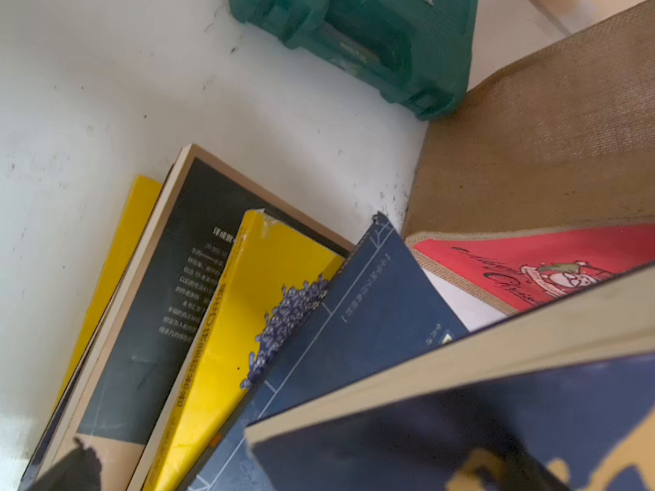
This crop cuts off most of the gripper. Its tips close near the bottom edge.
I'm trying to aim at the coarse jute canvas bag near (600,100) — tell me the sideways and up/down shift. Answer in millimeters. 241 mm right and 37 mm up to line up with the coarse jute canvas bag near (600,100).
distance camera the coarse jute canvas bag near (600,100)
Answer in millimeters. Looks like 324 mm.
